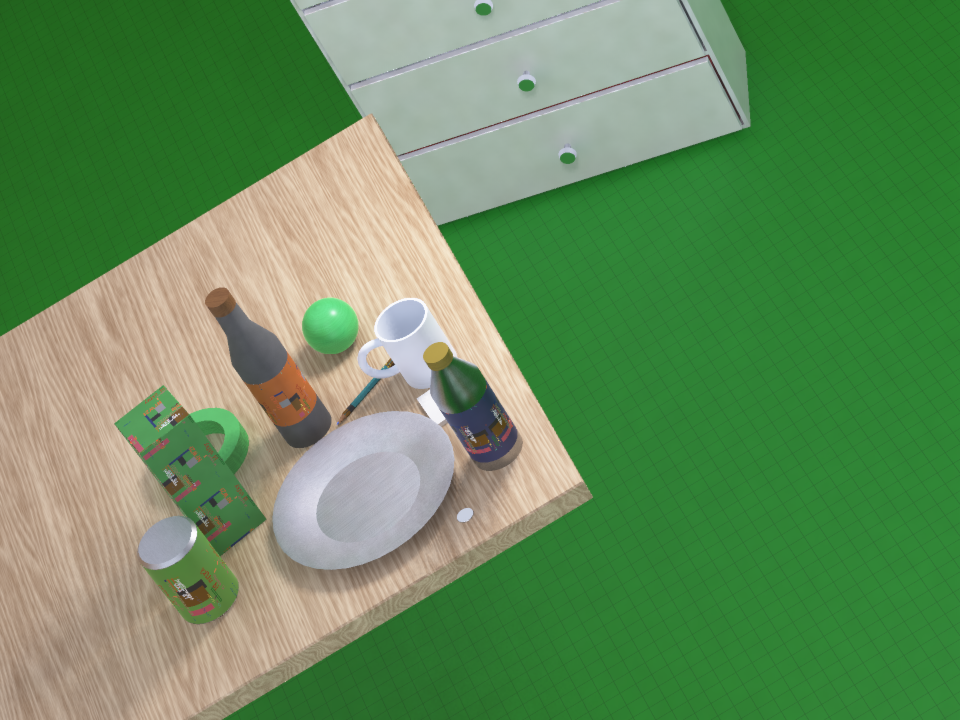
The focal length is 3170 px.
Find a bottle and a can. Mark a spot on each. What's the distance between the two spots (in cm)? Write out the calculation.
Bottle: pixel (270, 374), depth ≈ 357.0 cm
Can: pixel (188, 569), depth ≈ 346.3 cm
Offset across the image ≈ 22.8 cm
Depth offset = 357.0 − 346.3 = 10.7 cm
Distance = √(offset across the image² + depth offset²) = √(22.8² + 10.7²) = 25.2 cm
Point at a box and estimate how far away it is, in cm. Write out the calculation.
Location: (190, 469)
Opposite edges: (140, 403), (242, 538)
Span in the image = √((242 − 140)² + (538 − 403)²) = 169 px
True span ≈ 20.1 cm
Depth = focal length × true span / span in the image = 3170 × 20.1 / 169 = 377.0 cm
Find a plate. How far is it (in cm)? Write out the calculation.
Location: (363, 490)
Opposite edges: (281, 548), (445, 432)
Span in the image = √((445 − 281)² + (548 − 432)²) = 201 px
True span ≈ 22.4 cm
Depth = focal length × true span / span in the image = 3170 × 22.4 / 201 = 353.3 cm
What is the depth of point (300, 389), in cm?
360.6
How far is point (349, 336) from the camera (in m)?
3.703
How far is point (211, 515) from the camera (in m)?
3.554
